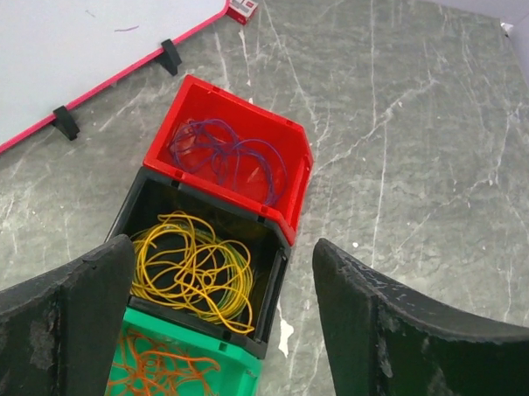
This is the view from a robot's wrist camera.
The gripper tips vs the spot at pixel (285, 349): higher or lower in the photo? higher
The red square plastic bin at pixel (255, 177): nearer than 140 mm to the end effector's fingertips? no
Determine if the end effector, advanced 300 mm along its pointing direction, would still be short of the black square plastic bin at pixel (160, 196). no
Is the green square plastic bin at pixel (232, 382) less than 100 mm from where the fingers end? no
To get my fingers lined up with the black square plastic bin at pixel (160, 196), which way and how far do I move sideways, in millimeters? 70 mm left
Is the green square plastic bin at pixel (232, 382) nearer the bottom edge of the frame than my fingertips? yes
